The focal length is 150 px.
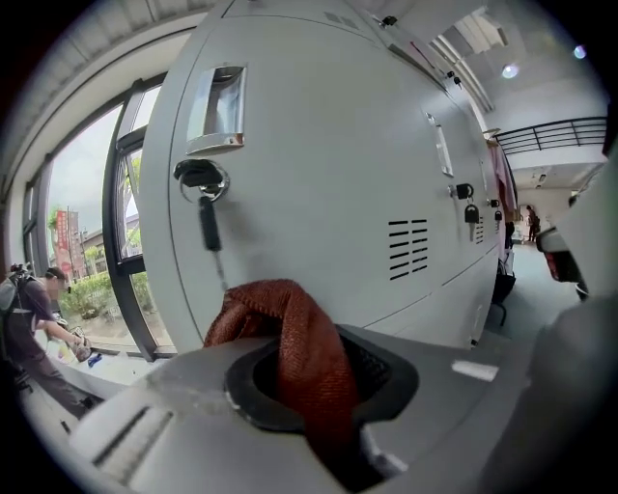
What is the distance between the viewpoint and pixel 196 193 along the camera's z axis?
3.21 inches

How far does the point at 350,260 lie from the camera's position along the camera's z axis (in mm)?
122

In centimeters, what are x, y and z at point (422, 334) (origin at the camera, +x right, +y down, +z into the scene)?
(17.5, 13.4, 18.0)

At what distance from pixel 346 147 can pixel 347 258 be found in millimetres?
97

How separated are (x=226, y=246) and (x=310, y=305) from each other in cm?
7.1

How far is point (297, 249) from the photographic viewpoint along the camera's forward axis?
10.8cm

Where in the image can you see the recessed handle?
[217,108]

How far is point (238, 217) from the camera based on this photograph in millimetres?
93

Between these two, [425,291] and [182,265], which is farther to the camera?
[425,291]

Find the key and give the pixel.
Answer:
[209,223]

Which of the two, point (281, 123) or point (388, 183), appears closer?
point (281, 123)

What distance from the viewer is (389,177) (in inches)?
4.95

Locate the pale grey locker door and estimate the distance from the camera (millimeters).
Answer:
(328, 163), 107 millimeters

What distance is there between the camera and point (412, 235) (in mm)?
143

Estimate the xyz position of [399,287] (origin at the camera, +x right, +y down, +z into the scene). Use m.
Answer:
(0.096, 0.041, 0.145)

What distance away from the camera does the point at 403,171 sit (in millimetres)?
131

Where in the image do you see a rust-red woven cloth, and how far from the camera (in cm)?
(295, 332), 7.6 cm

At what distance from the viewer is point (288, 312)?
8.5 centimetres

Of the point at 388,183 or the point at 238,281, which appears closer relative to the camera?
the point at 238,281

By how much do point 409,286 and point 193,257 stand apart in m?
0.21
